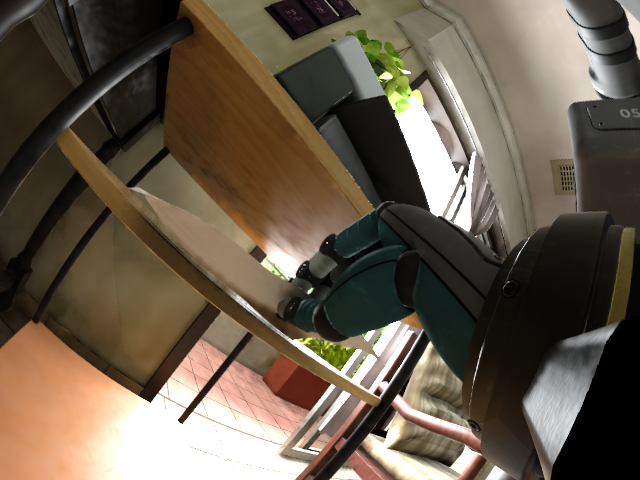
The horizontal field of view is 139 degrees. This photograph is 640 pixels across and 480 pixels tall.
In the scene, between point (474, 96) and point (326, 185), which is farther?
point (474, 96)

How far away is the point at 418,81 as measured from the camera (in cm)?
127.1

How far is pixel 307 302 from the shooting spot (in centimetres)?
11.7

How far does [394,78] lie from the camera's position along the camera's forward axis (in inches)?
33.24

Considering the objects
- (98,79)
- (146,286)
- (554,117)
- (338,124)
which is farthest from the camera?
(554,117)

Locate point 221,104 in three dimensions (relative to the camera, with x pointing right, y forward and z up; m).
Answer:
(-0.105, 0.242, 0.145)

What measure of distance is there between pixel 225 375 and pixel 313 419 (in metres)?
0.829

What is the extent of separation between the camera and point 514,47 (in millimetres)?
1236

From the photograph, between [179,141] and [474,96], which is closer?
[179,141]

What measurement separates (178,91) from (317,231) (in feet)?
0.895

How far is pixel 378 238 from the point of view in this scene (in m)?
0.127

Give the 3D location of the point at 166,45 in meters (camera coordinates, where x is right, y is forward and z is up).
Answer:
(-0.130, 0.152, 0.164)

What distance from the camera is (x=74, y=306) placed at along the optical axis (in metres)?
0.514

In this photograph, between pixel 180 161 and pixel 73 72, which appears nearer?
pixel 73 72

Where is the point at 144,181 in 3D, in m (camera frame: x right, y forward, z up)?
(-0.505, 0.628, 0.168)

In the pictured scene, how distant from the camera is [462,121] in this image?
1.471 meters

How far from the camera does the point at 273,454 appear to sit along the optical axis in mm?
925

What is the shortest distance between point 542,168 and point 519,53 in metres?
1.133

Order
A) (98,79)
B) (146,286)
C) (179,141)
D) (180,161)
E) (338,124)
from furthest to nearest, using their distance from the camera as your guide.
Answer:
(146,286), (180,161), (179,141), (338,124), (98,79)

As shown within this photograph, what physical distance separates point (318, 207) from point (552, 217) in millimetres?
3136

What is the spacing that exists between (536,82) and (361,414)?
254.1 cm

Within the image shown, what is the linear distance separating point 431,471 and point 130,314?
1.072m

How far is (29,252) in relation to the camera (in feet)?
1.217
